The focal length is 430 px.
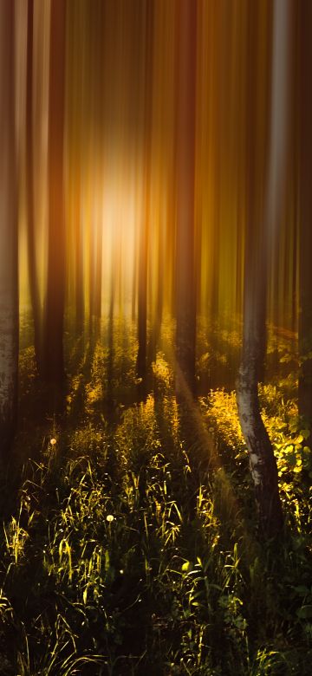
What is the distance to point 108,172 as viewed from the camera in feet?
31.1

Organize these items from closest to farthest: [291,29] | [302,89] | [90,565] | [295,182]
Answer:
[90,565]
[291,29]
[302,89]
[295,182]

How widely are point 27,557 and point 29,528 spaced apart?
1.38ft

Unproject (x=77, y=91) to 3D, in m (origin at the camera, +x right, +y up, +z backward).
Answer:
(-1.50, 4.73, -8.24)

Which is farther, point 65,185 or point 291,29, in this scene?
point 65,185

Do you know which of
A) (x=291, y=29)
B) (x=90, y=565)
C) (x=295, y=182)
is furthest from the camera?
(x=295, y=182)

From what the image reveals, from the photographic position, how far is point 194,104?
5.97 meters

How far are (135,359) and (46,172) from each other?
4.14m

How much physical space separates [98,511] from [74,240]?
31.5 ft

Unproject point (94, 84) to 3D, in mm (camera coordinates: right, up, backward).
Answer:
(-1163, 4757, -8070)

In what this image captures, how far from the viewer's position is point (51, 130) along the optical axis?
644 cm

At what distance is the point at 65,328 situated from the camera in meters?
11.9

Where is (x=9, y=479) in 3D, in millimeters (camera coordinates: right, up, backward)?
(-1546, -1492, -4527)

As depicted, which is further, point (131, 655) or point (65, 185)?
point (65, 185)

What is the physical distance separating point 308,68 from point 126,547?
5.43m

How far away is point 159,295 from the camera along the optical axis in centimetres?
1363

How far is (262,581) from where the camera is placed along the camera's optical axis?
3.02 metres

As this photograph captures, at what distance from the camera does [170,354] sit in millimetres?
9625

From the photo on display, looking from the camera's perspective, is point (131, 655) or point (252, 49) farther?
point (252, 49)

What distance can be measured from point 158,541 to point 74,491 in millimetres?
985

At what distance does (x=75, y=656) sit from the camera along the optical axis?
260 cm

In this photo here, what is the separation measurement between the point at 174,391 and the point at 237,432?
1445 millimetres

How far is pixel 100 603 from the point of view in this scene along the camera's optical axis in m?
2.92
